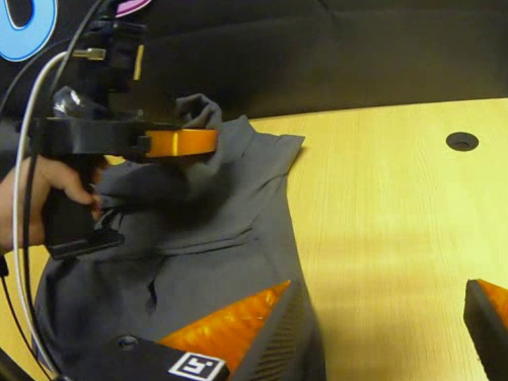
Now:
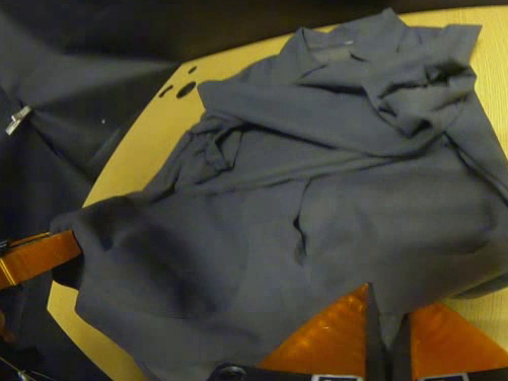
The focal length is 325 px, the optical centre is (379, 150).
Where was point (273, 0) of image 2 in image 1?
[154, 100]
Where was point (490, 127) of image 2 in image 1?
[290, 228]
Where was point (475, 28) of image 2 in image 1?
[299, 138]
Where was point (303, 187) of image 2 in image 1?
[159, 263]
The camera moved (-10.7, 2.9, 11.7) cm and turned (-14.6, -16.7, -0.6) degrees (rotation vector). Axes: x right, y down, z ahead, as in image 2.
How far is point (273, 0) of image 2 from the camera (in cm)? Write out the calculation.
In image 1: (154, 100)
Lens distortion: too large to triangulate
Depth ~ 50.6 cm
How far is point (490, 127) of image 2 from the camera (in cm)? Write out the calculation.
In image 1: (290, 228)
Lens distortion: too large to triangulate
Depth ~ 31.4 cm
